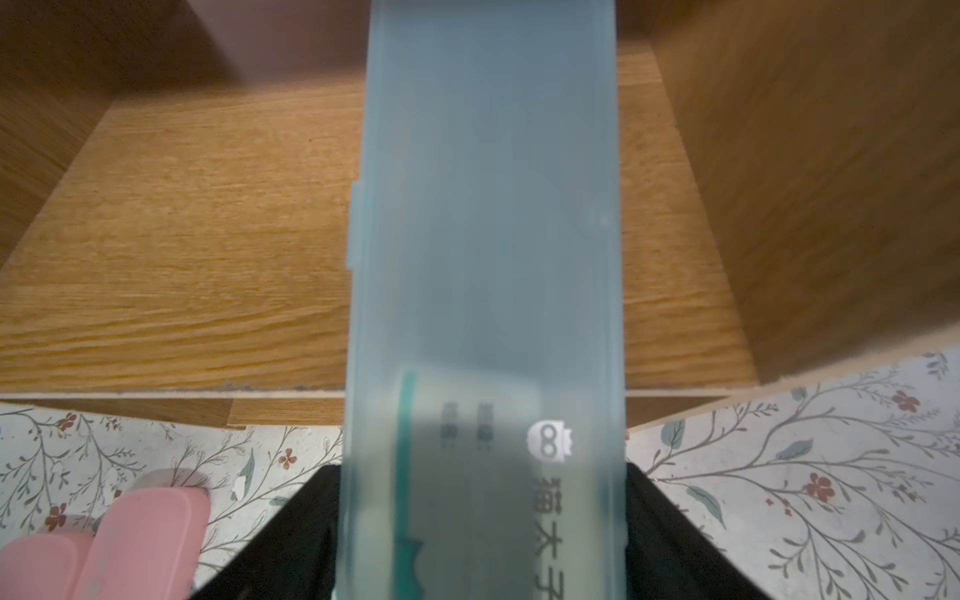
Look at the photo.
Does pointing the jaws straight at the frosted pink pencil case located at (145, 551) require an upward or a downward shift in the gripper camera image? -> down
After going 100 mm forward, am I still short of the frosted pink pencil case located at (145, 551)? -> no
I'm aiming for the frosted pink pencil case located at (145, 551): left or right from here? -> left
